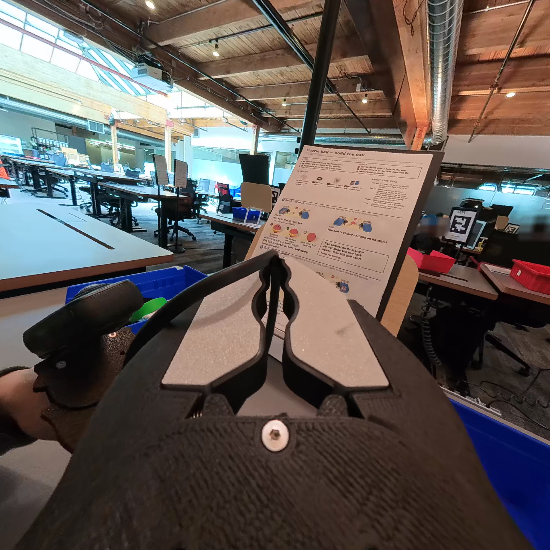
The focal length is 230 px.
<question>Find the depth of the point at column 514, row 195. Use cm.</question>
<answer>approx. 498.8 cm</answer>
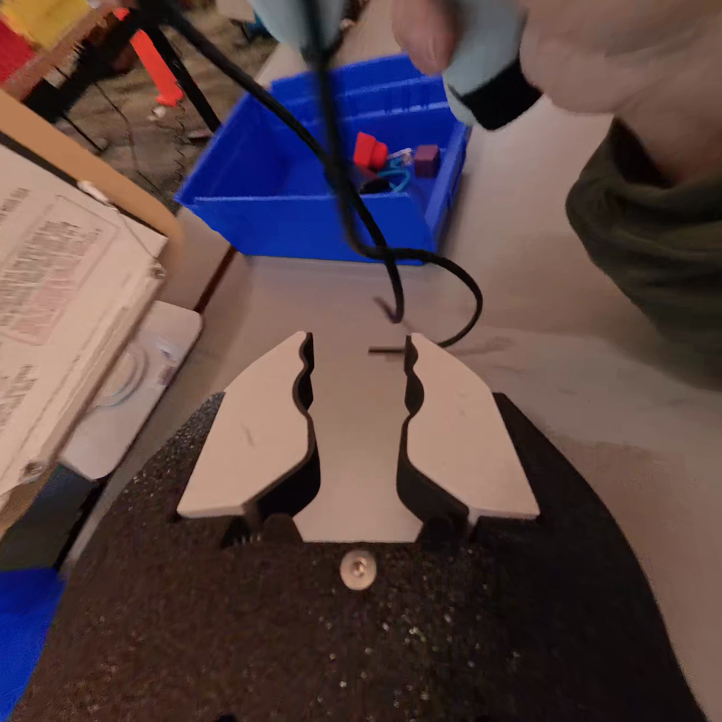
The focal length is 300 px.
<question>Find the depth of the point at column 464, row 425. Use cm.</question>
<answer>approx. 8.1 cm</answer>
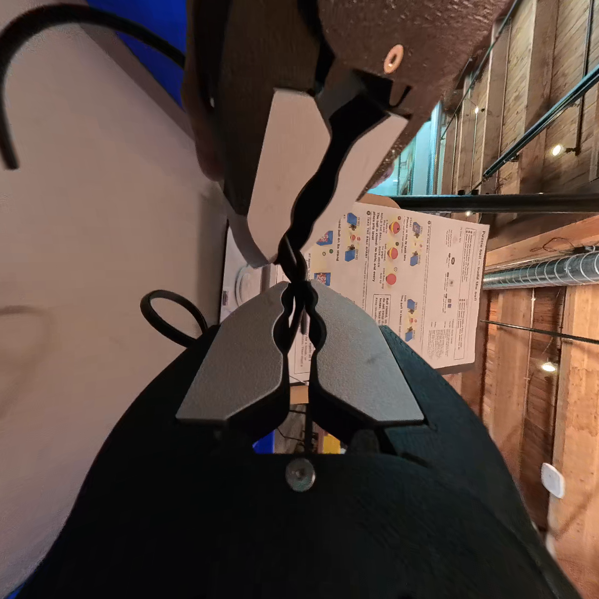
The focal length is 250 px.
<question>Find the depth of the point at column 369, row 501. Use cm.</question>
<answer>approx. 4.7 cm</answer>
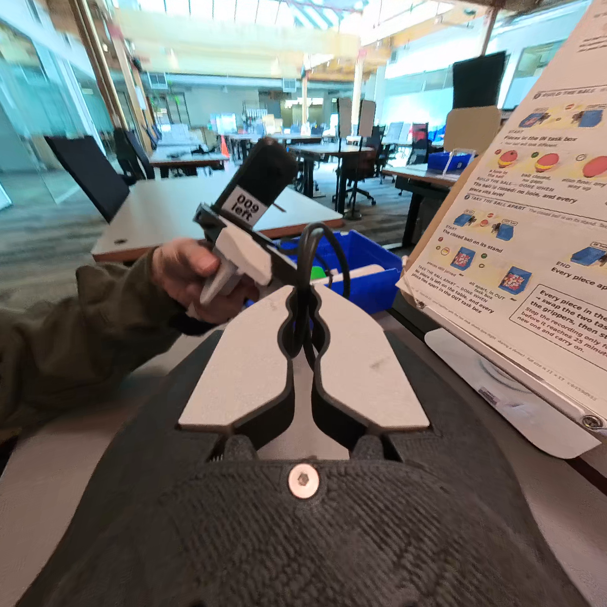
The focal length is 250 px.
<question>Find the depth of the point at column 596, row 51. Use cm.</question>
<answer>approx. 27.3 cm</answer>
